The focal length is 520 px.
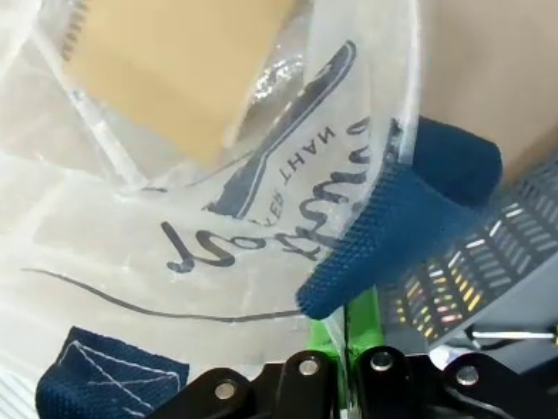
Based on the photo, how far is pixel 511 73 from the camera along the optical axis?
0.345 m

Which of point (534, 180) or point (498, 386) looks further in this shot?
point (534, 180)

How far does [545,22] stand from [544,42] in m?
0.015

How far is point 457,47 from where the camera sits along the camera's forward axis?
0.344 m

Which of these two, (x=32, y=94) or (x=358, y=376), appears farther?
(x=32, y=94)

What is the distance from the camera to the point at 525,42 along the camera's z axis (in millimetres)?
337

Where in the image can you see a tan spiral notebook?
(207,13)

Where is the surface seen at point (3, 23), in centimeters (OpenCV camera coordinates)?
(-22.3, -14.6, 35.6)

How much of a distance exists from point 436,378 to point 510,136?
307 mm

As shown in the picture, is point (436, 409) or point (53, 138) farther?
point (53, 138)

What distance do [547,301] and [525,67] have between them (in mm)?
200

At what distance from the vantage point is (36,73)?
1.195ft

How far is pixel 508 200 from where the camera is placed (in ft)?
1.153

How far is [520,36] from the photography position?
0.336m

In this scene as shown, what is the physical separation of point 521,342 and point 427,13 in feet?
0.954

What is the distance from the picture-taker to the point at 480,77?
34.9 cm

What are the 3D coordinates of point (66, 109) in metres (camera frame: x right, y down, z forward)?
(-0.165, -0.076, 0.371)

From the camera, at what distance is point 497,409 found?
0.089 m
